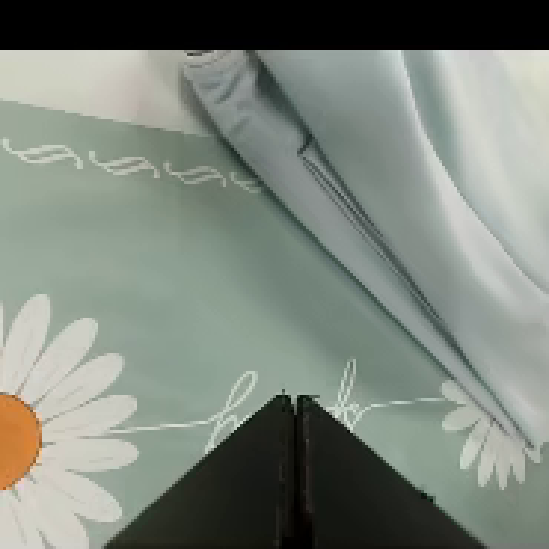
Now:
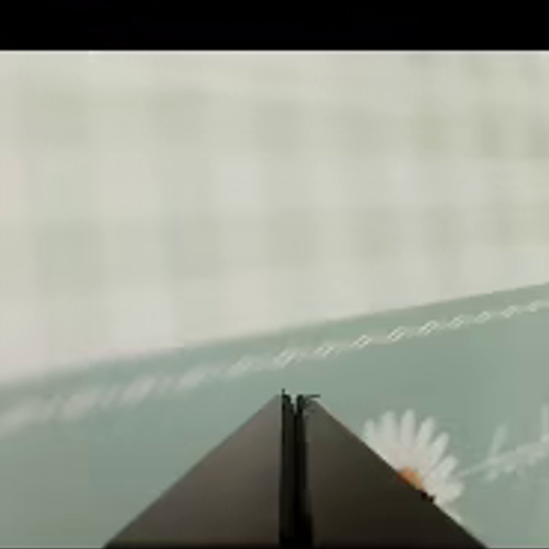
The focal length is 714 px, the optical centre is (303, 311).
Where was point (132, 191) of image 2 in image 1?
out of view
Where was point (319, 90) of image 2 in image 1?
out of view
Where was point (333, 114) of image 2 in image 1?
out of view
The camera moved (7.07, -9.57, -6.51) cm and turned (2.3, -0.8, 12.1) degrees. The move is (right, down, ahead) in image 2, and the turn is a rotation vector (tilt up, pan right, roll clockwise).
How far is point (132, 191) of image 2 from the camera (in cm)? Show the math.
Same point in image 1: out of view, so can't triangulate
Depth ≈ 44.5 cm
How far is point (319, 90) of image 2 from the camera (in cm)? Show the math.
Same point in image 1: out of view, so can't triangulate
Depth ≈ 54.6 cm
